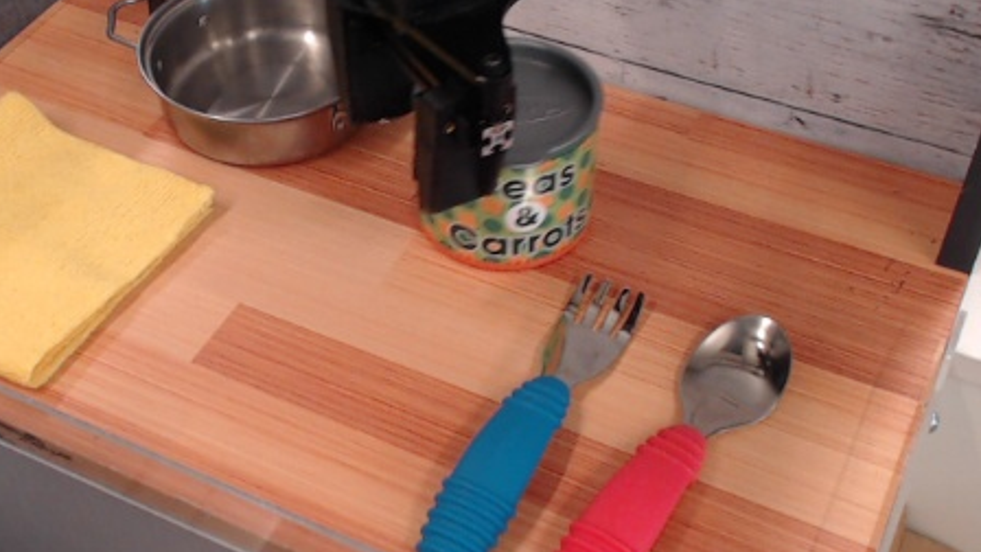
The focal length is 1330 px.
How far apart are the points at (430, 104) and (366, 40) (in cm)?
6.4
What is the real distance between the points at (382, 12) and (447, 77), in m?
0.028
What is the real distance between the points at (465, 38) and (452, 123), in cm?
2.5
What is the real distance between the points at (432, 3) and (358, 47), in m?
0.056
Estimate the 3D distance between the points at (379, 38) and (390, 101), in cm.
3.7
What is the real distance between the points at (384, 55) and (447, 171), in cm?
6.9
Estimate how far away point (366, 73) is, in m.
0.456
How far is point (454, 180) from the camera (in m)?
0.422
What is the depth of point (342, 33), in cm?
44.1
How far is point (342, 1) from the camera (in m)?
0.438
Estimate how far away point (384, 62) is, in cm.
45.7
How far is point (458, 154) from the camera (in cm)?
40.3
